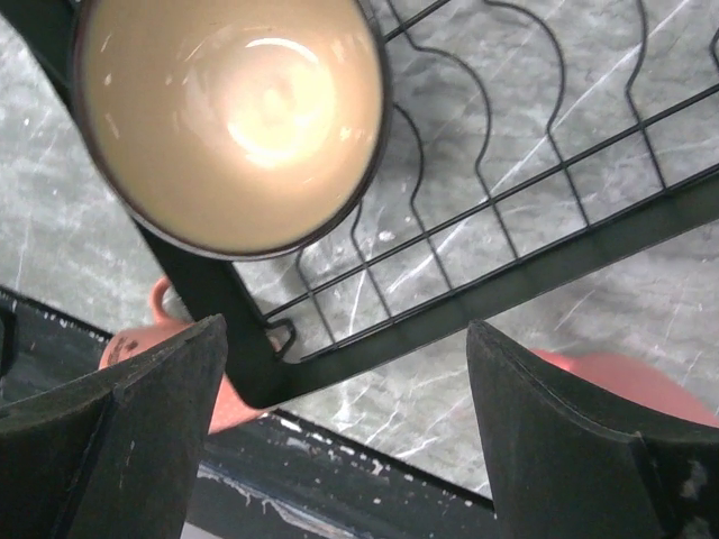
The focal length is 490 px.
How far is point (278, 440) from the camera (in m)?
0.33
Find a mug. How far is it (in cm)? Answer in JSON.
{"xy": [239, 412], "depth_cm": 25.9}
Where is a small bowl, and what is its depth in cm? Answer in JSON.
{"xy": [233, 92], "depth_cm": 22.5}
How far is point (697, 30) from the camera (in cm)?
21.8
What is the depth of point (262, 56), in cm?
22.0
